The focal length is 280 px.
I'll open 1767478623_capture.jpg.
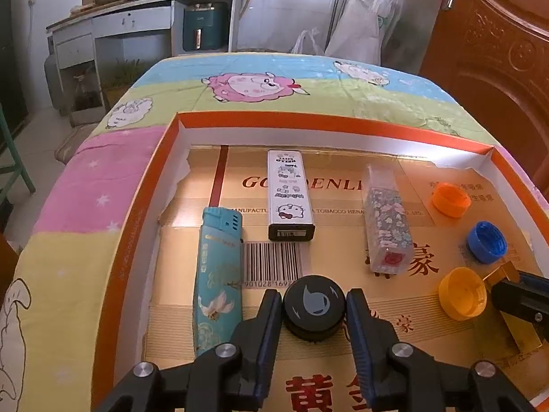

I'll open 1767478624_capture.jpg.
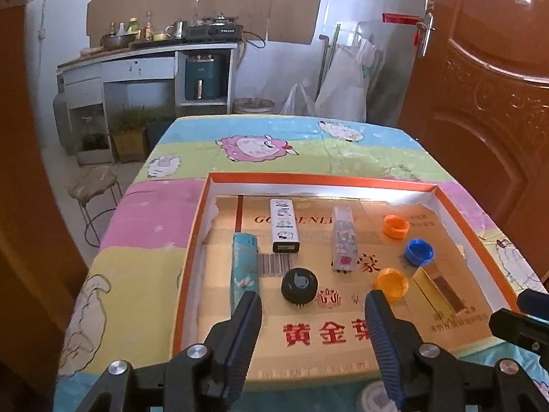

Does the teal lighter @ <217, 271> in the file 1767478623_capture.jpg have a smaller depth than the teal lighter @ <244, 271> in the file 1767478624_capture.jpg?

Yep

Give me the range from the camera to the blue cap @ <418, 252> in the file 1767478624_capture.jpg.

Approximately 28.1 cm

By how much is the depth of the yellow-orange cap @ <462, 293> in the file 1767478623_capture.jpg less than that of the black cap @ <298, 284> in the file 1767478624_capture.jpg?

8.1 cm

